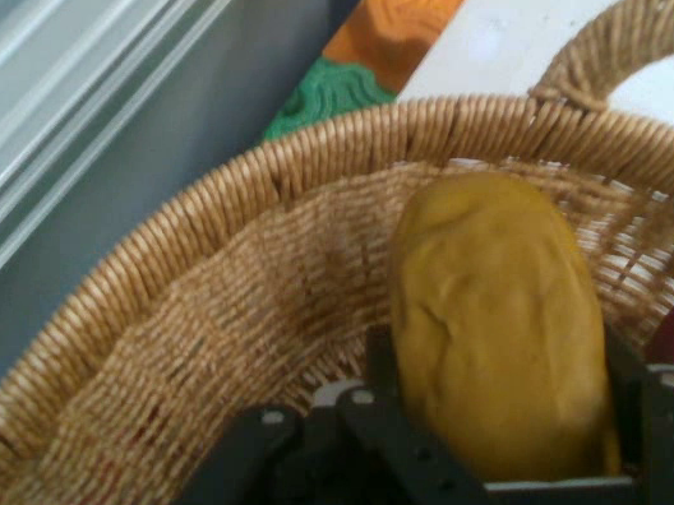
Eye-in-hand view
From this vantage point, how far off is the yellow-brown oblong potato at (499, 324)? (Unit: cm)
15.5 centimetres.
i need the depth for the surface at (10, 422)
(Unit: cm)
18.9 centimetres.
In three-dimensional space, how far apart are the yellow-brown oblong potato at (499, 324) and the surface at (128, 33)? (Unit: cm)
32.7 centimetres.
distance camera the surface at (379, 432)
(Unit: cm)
12.2 centimetres.
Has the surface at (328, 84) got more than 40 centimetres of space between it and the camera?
Yes.
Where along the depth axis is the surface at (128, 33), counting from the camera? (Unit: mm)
416 millimetres.
